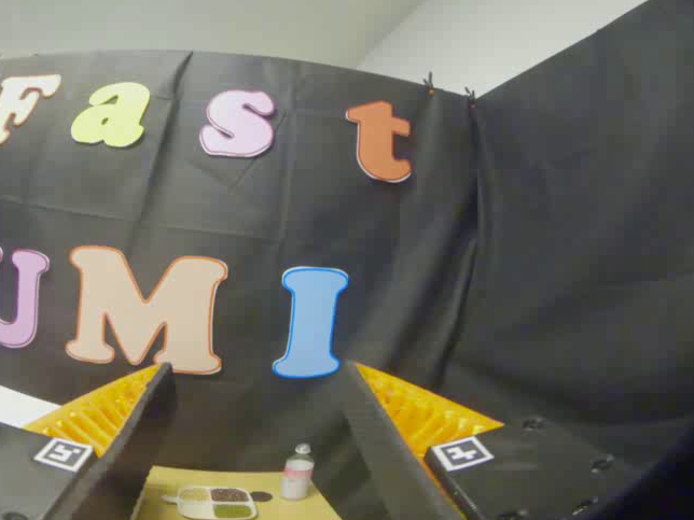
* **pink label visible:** 1
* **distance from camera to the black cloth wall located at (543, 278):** 76.2 centimeters
